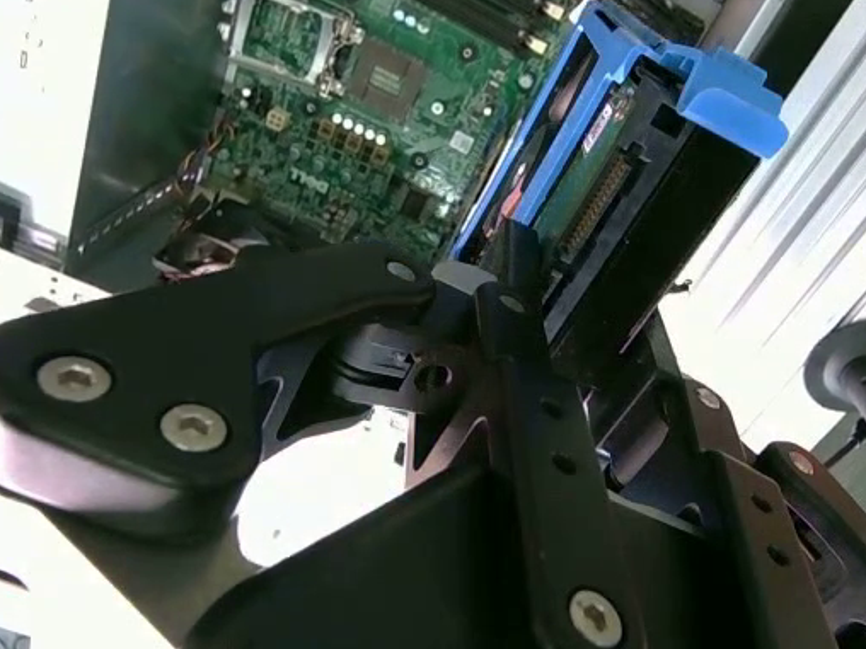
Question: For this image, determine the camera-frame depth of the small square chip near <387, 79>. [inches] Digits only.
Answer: 16.3

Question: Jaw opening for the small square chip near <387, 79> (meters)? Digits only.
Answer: 0.040

